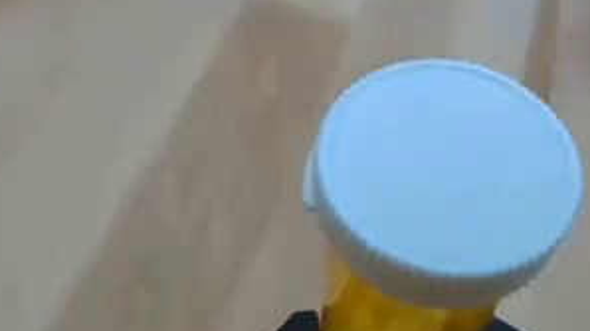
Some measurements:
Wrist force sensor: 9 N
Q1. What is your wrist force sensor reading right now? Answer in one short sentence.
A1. My wrist force sensor reads 9 N.

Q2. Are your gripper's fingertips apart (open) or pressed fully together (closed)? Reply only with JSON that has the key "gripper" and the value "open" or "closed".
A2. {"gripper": "open"}

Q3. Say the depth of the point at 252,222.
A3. 21.0 centimetres from the camera.

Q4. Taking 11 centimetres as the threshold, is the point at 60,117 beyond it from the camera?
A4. Yes.

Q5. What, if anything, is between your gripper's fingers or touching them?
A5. An orange bottle with a white cap is between my gripper's fingers.

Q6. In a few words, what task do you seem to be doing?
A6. Handling a pill bottle

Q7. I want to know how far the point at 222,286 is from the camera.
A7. Depth: 19.4 centimetres.

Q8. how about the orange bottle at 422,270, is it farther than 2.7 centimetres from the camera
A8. Yes.

